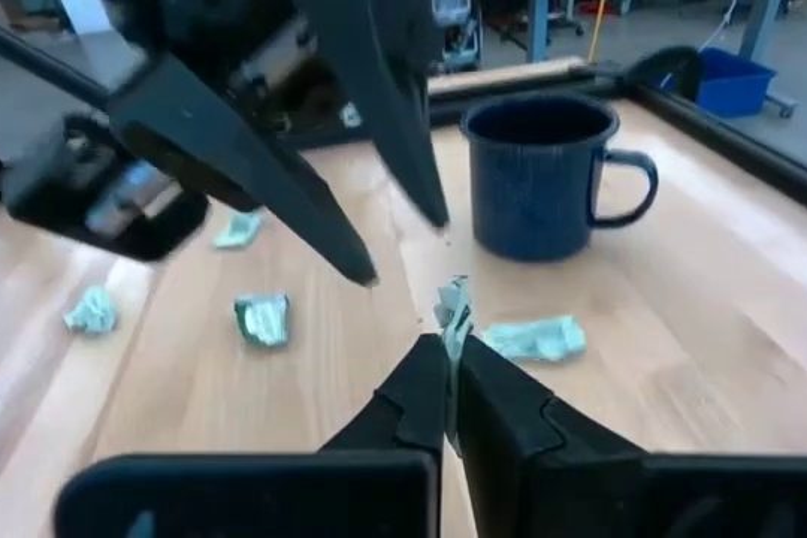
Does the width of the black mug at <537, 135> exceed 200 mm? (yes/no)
no
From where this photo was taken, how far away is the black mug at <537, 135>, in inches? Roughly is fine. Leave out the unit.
15
